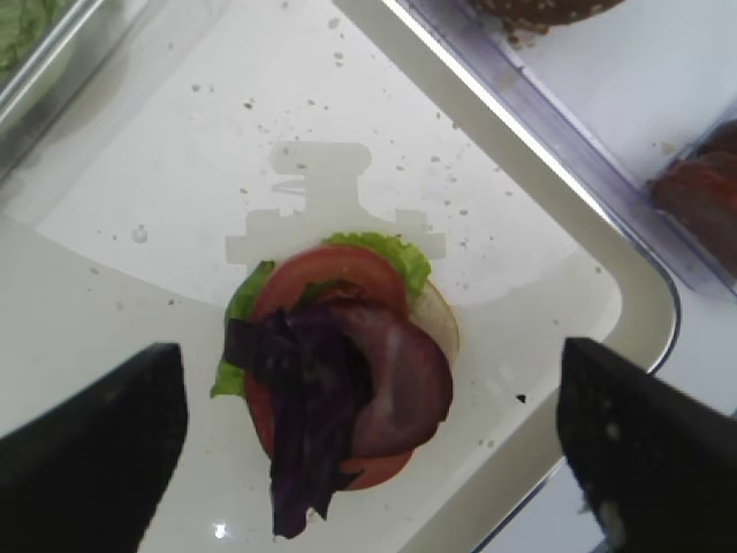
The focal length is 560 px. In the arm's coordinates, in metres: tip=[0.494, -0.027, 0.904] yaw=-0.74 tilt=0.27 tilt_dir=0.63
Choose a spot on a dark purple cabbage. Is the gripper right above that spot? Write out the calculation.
Dark purple cabbage: at (297, 354)
Spot straight below the gripper: (358, 304)
Error right in the image ≈ -0.021 m
Error up in the image ≈ -0.011 m
Image right, in the arm's axes = (cos(yaw), sin(yaw)) = (cos(-0.74), sin(-0.74)) = (0.738, -0.674)
Image up, in the arm's axes = (-sin(yaw), cos(yaw)) = (0.674, 0.738)
Move = error right × image right + error up × image up = -0.021 × (0.738, -0.674) + (-0.011) × (0.674, 0.738) = (-0.023, 0.006) m
Target = tip + move = (0.494, -0.027) + (-0.023, 0.006) = (0.471, -0.021) m
Length of the move = √((-0.023)² + 0.006²) = 0.024 m
Lined up (within 0.02 m)? 0.024 ≥ 0.02, so no
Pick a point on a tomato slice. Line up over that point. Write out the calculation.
Tomato slice: at (357, 265)
Spot straight below the gripper: (358, 304)
Error right in the image ≈ 0.000 m
Error up in the image ≈ 0.013 m
Image right, in the arm's axes = (cos(yaw), sin(yaw)) = (cos(-0.74), sin(-0.74)) = (0.738, -0.674)
Image up, in the arm's axes = (-sin(yaw), cos(yaw)) = (0.674, 0.738)
Move = error right × image right + error up × image up = 0.000 × (0.738, -0.674) + 0.013 × (0.674, 0.738) = (0.009, 0.010) m
Target = tip + move = (0.494, -0.027) + (0.009, 0.010) = (0.503, -0.017) m
Length of the move = √(0.009² + 0.010²) = 0.013 m
Lined up before the move (within 0.02 m)? 0.013 < 0.02, so yes
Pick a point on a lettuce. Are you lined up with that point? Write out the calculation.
Lettuce: at (405, 258)
Spot straight below the gripper: (358, 304)
Error right in the image ≈ 0.018 m
Error up in the image ≈ 0.014 m
Image right, in the arm's axes = (cos(yaw), sin(yaw)) = (cos(-0.74), sin(-0.74)) = (0.738, -0.674)
Image up, in the arm's axes = (-sin(yaw), cos(yaw)) = (0.674, 0.738)
Move = error right × image right + error up × image up = 0.018 × (0.738, -0.674) + 0.014 × (0.674, 0.738) = (0.023, -0.002) m
Target = tip + move = (0.494, -0.027) + (0.023, -0.002) = (0.517, -0.029) m
Length of the move = √(0.023² + (-0.002)²) = 0.023 m
Lined up (within 0.02 m)? 0.023 ≥ 0.02, so no
